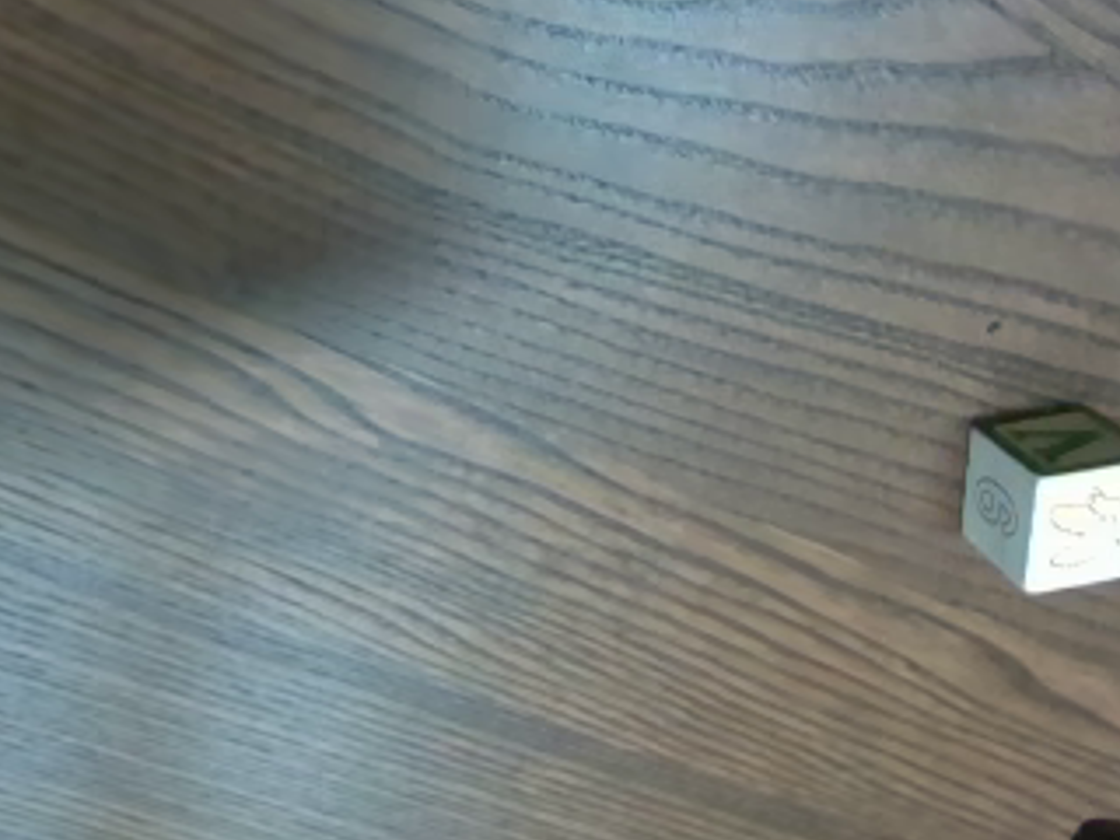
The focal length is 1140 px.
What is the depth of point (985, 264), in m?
0.253
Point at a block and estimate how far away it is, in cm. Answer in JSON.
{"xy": [1069, 477], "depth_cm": 24.5}
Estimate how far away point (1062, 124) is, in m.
0.241
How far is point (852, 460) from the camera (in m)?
0.272
